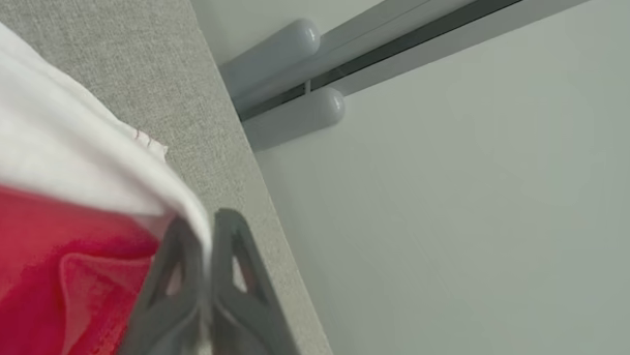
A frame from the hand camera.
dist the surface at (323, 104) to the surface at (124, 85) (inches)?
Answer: ~14.5 inches
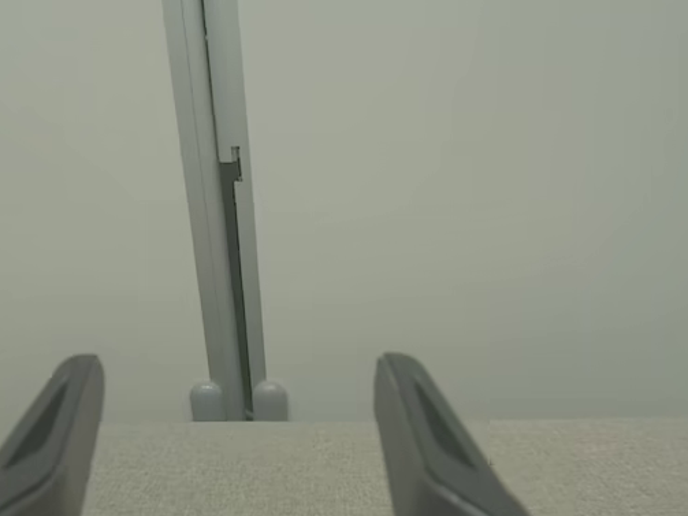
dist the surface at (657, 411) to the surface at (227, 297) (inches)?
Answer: ~18.6 inches
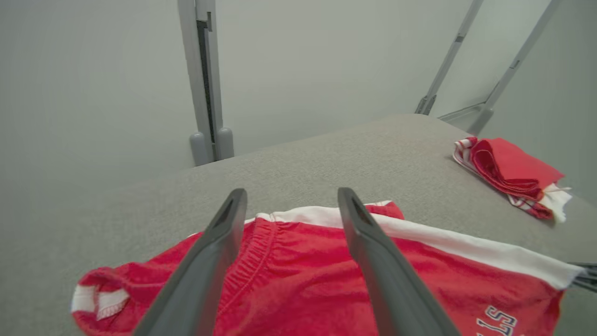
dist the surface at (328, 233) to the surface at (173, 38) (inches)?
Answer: ~18.9 inches
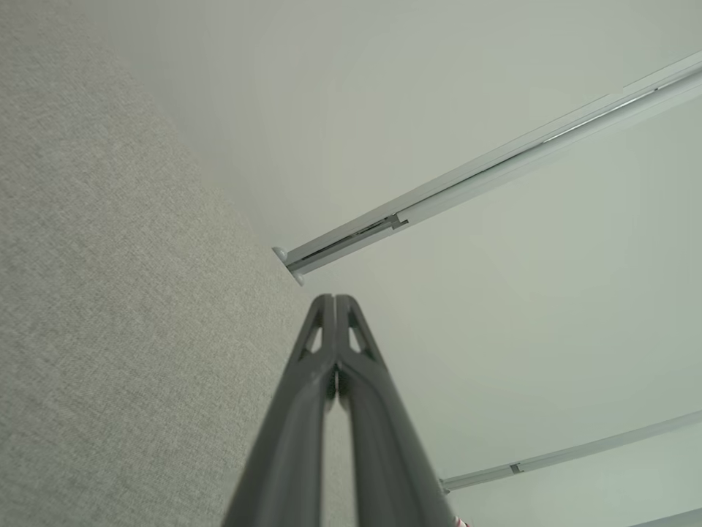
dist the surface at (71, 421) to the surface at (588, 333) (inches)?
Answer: ~41.6 inches
